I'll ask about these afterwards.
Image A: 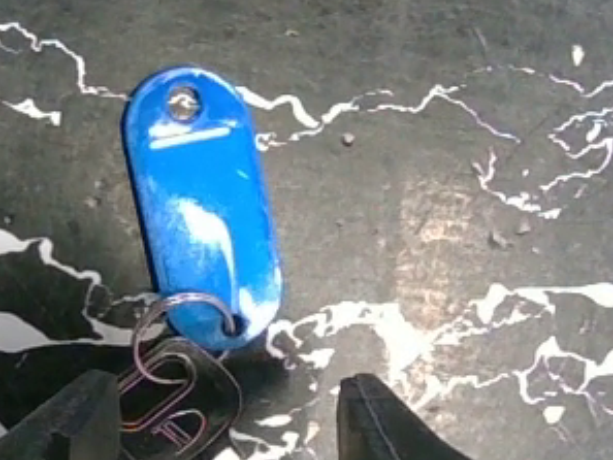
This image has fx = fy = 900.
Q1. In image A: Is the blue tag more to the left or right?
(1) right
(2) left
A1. (2)

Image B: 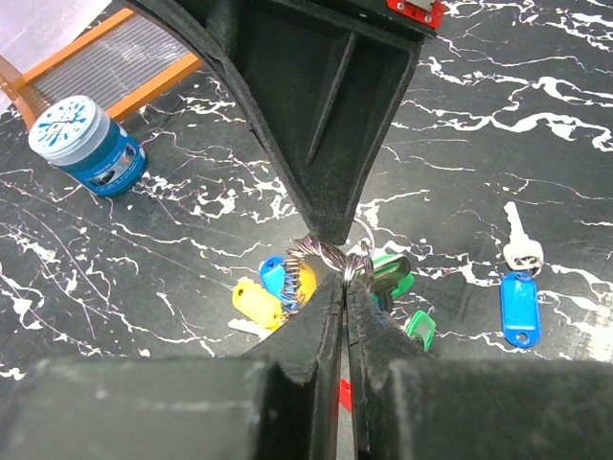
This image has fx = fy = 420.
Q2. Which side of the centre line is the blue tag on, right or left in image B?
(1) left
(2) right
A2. (2)

